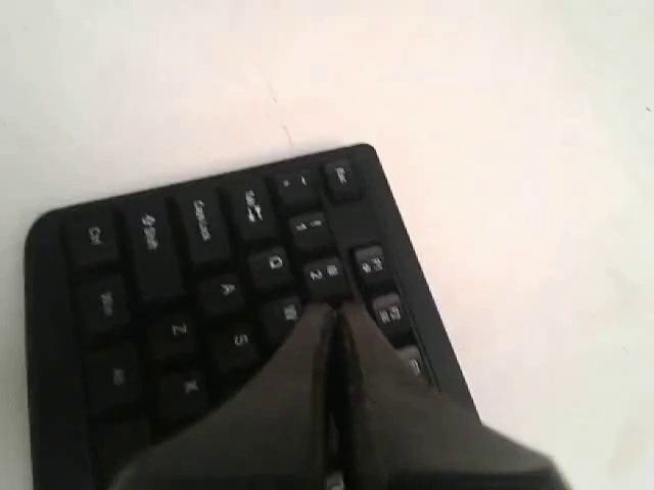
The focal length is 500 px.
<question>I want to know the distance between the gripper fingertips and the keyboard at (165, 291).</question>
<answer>Around 8.3 cm, I'd say.</answer>
